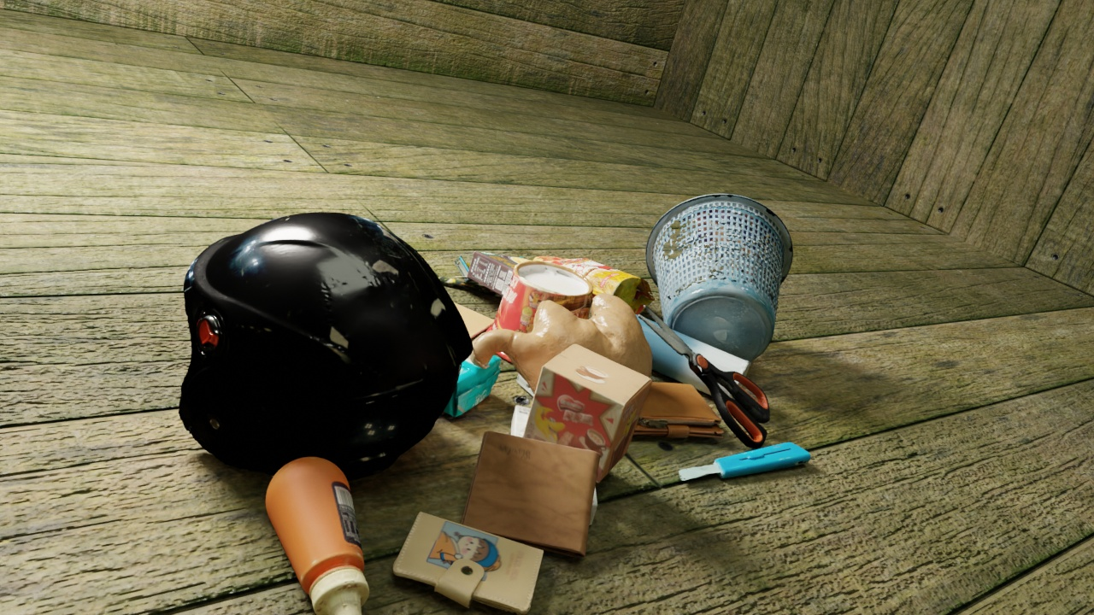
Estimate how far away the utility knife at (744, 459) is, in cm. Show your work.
Opposite edges: (679, 477), (809, 452)
Physical size parallel to the image plane ~ 15.3 cm
Size in pixels = sqrt((809 - 679)**2 + (477 - 452)**2) = 132 px
Focal length ~ 780 px
Depth = focal length * physical size / size in pixels = 780 * 15.3 / 132 = 90.4 cm
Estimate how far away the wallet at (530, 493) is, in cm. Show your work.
Opposite edges: (472, 482), (592, 505)
Physical size parallel to the image plane ~ 11.3 cm
Size in pixels = sqrt((592 - 472)**2 + (505 - 482)**2) = 122 px
Depth = focal length * physical size / size in pixels = 780 * 11.3 / 122 = 72.2 cm
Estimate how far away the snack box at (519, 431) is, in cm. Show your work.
Opposite edges: (514, 405), (597, 498)
Physical size parallel to the image plane ~ 12.9 cm
Size in pixels = sqrt((597 - 514)**2 + (498 - 405)**2) = 125 px
Depth = focal length * physical size / size in pixels = 780 * 12.9 / 125 = 80.5 cm
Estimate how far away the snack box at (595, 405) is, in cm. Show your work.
Opposite edges: (645, 375), (597, 480)
Physical size parallel to the image plane ~ 11.8 cm
Size in pixels = sqrt((645 - 597)**2 + (480 - 375)**2) = 115 px
Depth = focal length * physical size / size in pixels = 780 * 11.8 / 115 = 80.0 cm
